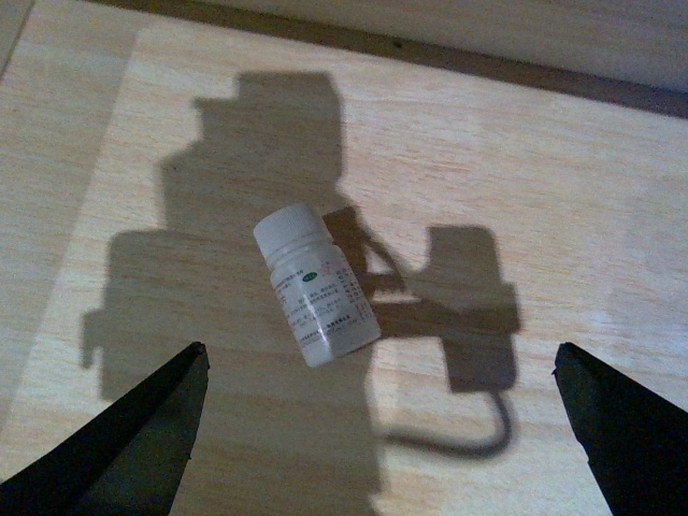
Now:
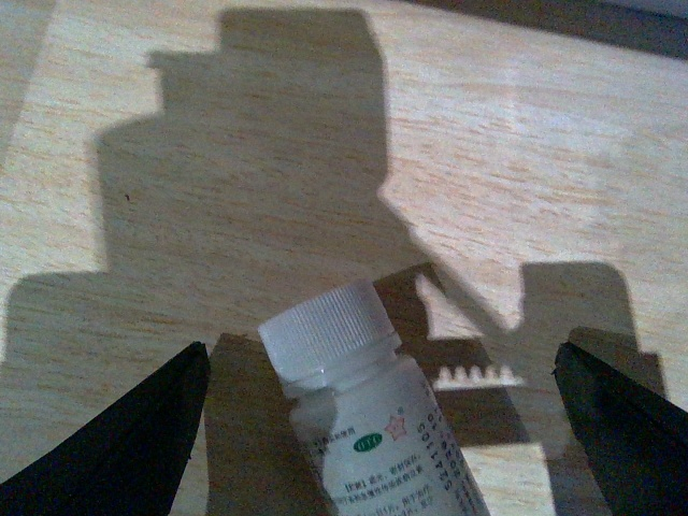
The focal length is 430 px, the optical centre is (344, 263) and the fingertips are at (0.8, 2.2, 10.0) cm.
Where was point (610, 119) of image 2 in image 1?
[470, 121]
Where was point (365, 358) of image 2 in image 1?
[308, 239]
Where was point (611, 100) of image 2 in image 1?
[471, 109]
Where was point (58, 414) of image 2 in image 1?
[136, 292]
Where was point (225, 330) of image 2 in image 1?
[235, 243]
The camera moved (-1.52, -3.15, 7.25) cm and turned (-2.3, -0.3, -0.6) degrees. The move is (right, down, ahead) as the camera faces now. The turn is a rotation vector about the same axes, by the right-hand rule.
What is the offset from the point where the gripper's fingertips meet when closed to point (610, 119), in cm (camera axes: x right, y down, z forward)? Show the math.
Same point in image 1: (470, 121)
Lens distortion: small
Corrected for the turn = (470, 121) rotated by (2.3, 0.3, 0.6) degrees = (476, 103)
Disparity in x = 476 - 610 = -134 px
Pixels from centre = 476 - 344 = 132 px
Depth = (focal length * move right - pixels from centre * move ahead) / disparity = (430 * (-1.52) - 132 * 7.25) / (-134) = (-653.6 - 957) / (-134) = -1610.6 / (-134) = 12.0 cm
Right of the camera = (x - centre x) * depth / focal length = (610 - 344) * 12.0 / 430 = 7.4 cm
Down from the camera = (y - centre y) * depth / focal length = (119 - 263) * 12.0 / 430 = -4.0 cm
From the fingertips = (right, down, depth) - fingertips = (7.4, -4.0, 12.0) - (0.8, 2.2, 10.0) = (6.6, -6.2, 2.0) cm
If I closed now, would that point be between the fingertips? no
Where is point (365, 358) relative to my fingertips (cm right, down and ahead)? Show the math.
Same point in image 1: (308, 239)
Lens distortion: small
Corrected for the turn = (308, 239) rotated by (2.3, 0.3, 0.6) degrees = (311, 221)
Disparity in y = 221 - 358 = -137 px
Pixels from centre = 221 - 263 = -42 px
Depth = (focal length * move down - pixels from centre * move ahead) / disparity = (430 * (-3.15) - (-42) * 7.25) / (-137) = (-1354.5 - (-304.5)) / (-137) = -1050 / (-137) = 7.7 cm
Right of the camera = (x - centre x) * depth / focal length = (365 - 344) * 7.7 / 430 = 0.4 cm
Down from the camera = (y - centre y) * depth / focal length = (358 - 263) * 7.7 / 430 = 1.7 cm
From the fingertips = (right, down, depth) - fingertips = (0.4, 1.7, 7.7) - (0.8, 2.2, 10.0) = (-0.4, -0.5, -2.3) cm
If I closed now, would that point be between the fingertips? maybe
